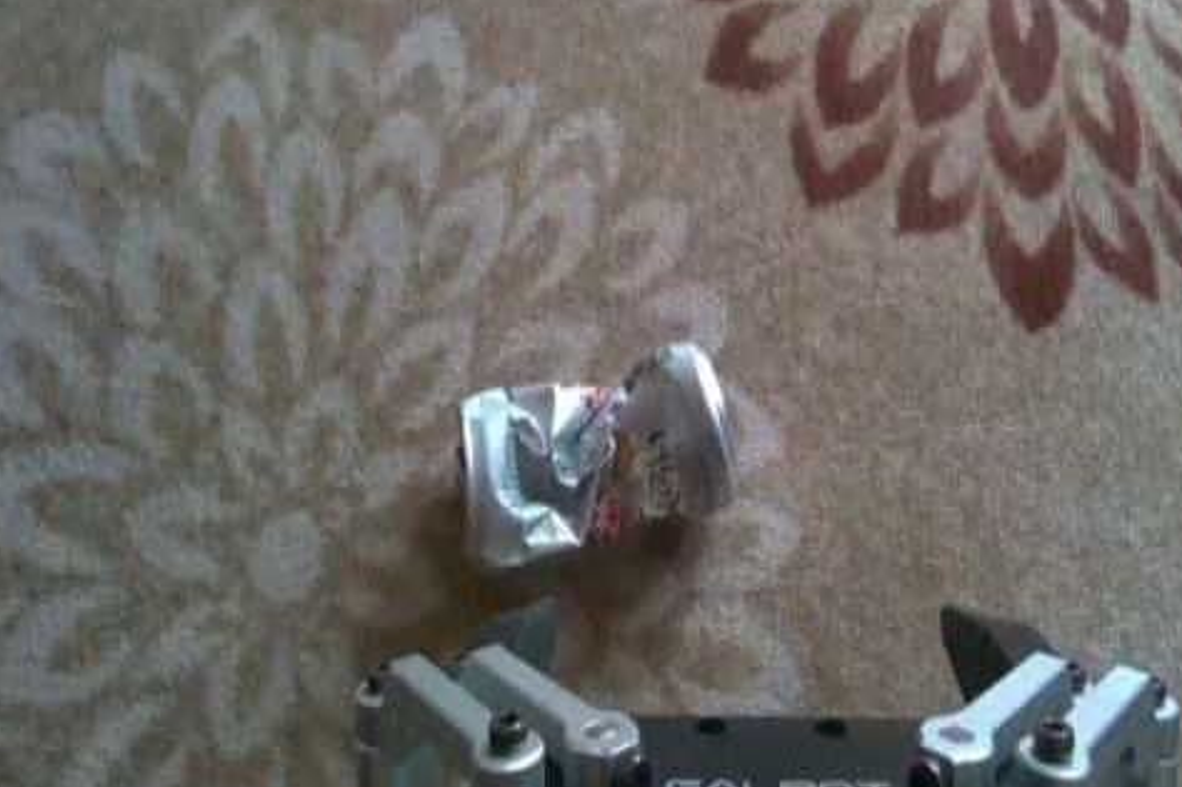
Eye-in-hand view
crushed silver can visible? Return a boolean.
True
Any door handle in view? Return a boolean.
False
